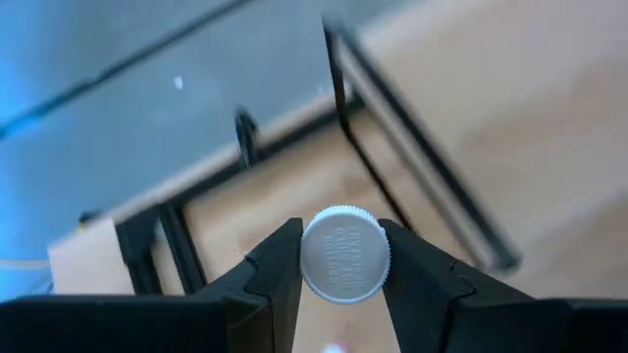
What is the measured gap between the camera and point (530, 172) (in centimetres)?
25.6

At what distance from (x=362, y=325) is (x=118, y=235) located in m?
0.32

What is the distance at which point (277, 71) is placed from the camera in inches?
59.16

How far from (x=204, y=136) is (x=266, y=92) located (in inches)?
13.82

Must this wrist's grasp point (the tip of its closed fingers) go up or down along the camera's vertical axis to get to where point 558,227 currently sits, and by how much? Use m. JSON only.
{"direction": "down", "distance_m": 0.022}

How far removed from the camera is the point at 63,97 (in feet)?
5.54

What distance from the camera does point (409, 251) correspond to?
8.0cm

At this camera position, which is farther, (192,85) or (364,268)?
(192,85)

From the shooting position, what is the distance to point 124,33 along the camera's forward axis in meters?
1.75

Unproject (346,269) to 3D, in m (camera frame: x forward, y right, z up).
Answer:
(0.091, 0.009, -0.026)

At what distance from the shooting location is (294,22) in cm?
157.1

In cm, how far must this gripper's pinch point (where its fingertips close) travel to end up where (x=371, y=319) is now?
26.1

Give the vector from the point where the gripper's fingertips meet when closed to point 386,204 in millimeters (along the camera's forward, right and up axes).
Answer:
(257, 71, -10)

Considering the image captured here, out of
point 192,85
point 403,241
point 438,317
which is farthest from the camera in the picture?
point 192,85

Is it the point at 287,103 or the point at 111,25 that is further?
the point at 111,25

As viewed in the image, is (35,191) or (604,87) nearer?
(604,87)

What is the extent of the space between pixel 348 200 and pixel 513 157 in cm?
17.6

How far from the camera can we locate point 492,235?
0.21 m

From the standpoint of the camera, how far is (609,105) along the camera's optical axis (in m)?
0.25

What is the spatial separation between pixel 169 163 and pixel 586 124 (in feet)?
4.91

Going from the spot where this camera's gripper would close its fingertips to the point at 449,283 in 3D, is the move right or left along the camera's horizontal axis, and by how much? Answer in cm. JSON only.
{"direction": "right", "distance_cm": 1.7}

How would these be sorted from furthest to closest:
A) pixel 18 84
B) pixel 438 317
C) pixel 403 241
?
pixel 18 84 > pixel 403 241 > pixel 438 317

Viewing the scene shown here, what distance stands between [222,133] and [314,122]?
1161 mm

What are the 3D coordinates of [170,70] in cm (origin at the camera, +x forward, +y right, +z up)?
(161.9, -74.8, 55.9)

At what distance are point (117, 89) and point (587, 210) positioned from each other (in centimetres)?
193.3

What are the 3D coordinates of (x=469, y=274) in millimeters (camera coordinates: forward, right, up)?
(68, 33, -21)

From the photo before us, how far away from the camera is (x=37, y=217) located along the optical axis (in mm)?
1481
